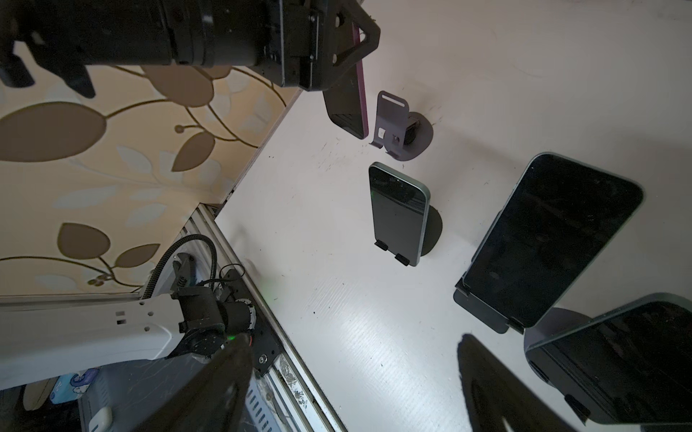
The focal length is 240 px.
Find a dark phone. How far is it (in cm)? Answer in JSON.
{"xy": [570, 204], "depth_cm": 18.8}
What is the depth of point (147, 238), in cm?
57.8
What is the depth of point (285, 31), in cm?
15.4
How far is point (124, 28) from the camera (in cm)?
12.4
